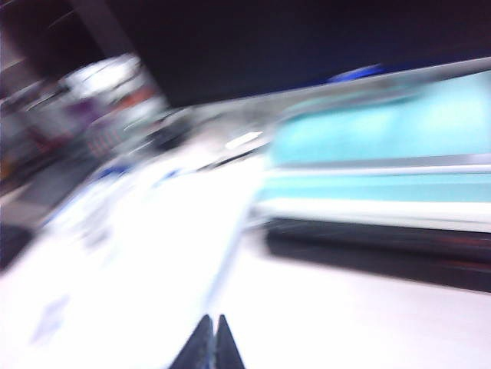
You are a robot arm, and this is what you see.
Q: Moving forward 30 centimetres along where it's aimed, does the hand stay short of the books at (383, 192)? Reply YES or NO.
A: NO
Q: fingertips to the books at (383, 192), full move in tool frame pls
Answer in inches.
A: right 5.5, down 4.3 and forward 9.3
